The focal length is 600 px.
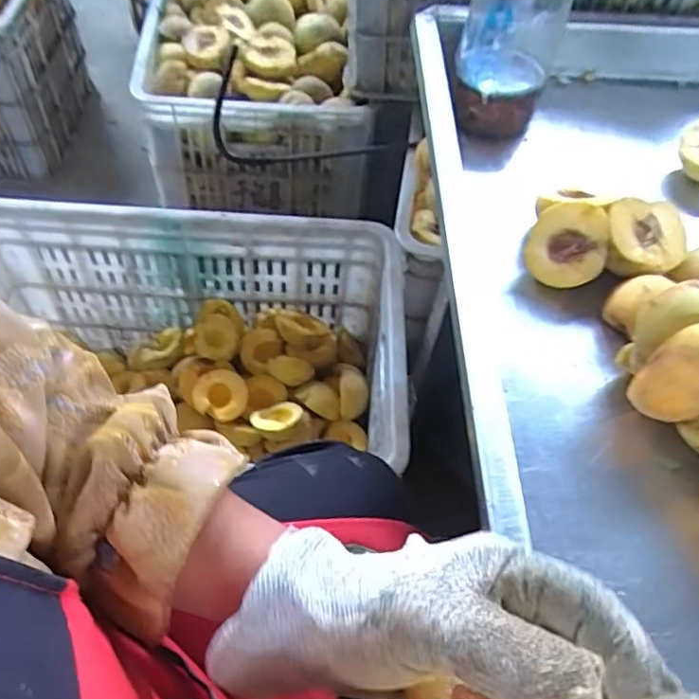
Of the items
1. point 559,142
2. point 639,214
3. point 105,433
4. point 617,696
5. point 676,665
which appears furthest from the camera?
point 559,142

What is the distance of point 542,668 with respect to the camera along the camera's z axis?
16.1 cm

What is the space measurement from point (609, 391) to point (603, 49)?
442 mm

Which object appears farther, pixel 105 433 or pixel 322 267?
pixel 322 267

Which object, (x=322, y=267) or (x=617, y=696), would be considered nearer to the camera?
(x=617, y=696)

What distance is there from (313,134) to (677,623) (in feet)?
2.68

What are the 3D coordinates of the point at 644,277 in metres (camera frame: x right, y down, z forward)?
(0.234, -0.050, 0.523)

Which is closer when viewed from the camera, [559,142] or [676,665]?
[676,665]

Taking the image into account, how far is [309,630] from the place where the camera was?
0.656 ft

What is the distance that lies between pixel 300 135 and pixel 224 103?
0.12m

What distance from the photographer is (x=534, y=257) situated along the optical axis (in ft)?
1.77

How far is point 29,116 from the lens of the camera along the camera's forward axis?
1132 millimetres

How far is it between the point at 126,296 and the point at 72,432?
2.077 ft

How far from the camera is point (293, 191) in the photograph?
3.453 feet

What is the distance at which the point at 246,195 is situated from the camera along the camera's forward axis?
106.4 centimetres

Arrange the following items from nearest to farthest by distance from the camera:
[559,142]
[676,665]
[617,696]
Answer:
[617,696] < [676,665] < [559,142]

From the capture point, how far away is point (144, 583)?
0.23 m

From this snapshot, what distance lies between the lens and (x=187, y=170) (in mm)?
1010

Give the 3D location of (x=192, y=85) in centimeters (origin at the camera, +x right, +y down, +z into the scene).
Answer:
(-24.0, -37.7, 97.6)

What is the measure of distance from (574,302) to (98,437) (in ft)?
1.36

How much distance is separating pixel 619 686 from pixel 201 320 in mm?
721

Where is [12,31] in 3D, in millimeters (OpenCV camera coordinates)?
(-547, -493, 1046)

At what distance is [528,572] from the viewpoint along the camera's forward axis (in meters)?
0.20
